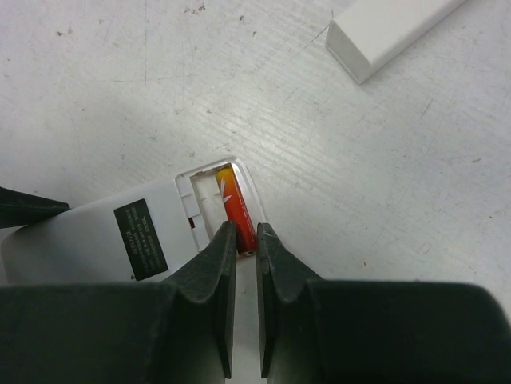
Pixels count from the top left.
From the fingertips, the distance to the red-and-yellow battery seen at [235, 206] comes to 0.014 metres.
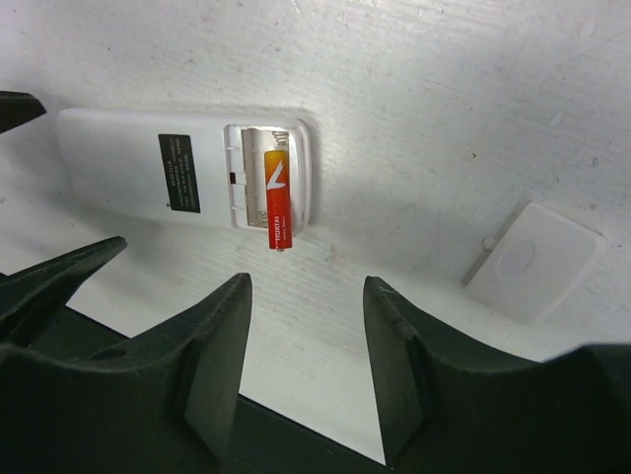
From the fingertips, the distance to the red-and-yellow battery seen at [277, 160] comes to 0.055 metres.
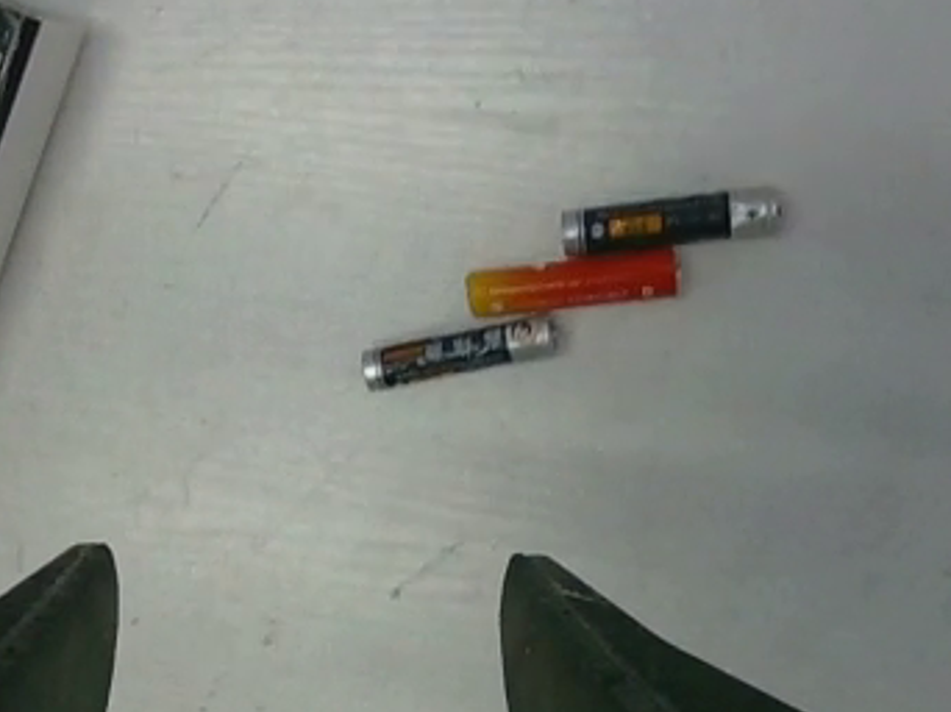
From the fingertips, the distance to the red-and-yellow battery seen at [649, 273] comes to 0.114 metres.
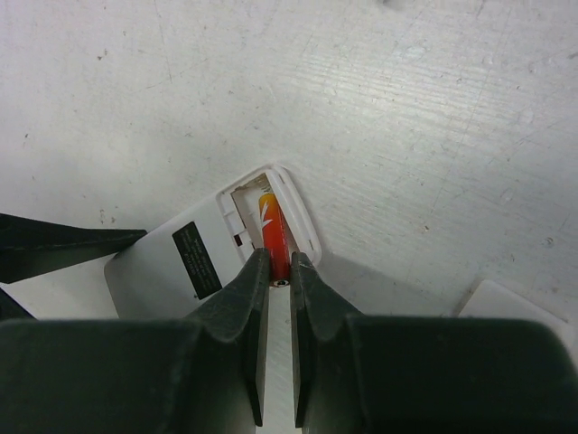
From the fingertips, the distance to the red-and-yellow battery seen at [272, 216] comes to 0.021 metres.
